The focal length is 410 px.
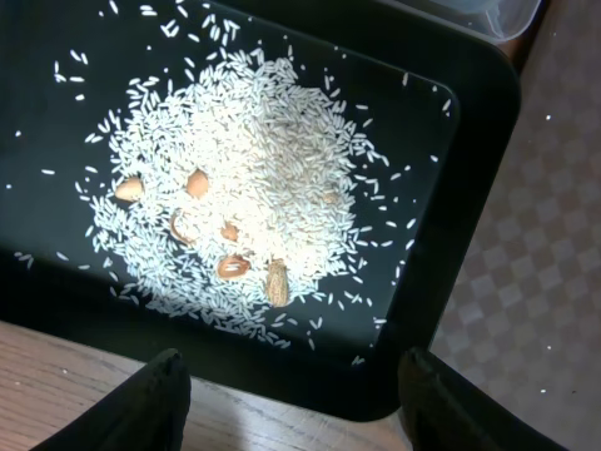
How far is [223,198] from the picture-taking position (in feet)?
0.705

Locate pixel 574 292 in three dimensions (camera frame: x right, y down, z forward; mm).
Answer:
(159, 39, 238)

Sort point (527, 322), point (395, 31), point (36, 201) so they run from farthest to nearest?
point (527, 322) > point (36, 201) > point (395, 31)

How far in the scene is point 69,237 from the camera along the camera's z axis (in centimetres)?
21.6

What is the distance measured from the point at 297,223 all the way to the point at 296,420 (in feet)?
0.388

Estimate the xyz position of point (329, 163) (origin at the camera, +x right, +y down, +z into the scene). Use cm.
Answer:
(1.5, -3.3, 21.7)

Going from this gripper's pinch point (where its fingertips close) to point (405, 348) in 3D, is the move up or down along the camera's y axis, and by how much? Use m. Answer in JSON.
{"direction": "down", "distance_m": 0.032}

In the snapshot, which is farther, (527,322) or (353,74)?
(527,322)

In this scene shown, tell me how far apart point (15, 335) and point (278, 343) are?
0.488 ft

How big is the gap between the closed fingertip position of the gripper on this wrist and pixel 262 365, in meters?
0.132

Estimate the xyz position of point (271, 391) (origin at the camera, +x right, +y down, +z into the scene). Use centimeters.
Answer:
(-1.4, 8.1, 19.7)

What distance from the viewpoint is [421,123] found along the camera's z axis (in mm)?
220

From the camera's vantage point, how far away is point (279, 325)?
0.753 ft

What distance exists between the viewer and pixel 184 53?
0.207 m

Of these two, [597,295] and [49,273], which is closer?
[49,273]

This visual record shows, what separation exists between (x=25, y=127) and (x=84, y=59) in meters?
0.047

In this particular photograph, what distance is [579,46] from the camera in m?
0.221

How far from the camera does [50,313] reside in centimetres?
20.0

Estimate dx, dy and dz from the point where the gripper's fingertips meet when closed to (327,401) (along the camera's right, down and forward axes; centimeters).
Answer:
(1.7, 5.5, 11.1)

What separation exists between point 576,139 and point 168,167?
22.4cm

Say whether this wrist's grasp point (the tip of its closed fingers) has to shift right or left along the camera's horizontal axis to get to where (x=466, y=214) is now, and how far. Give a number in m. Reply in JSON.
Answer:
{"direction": "right", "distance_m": 0.085}

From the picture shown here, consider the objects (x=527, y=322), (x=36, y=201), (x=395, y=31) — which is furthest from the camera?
(x=527, y=322)

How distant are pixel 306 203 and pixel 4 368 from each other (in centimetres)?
19.6

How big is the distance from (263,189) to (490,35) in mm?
143

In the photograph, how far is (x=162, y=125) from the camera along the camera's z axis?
0.692 ft

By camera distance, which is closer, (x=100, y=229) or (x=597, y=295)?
(x=100, y=229)

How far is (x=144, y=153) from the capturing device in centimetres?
21.2
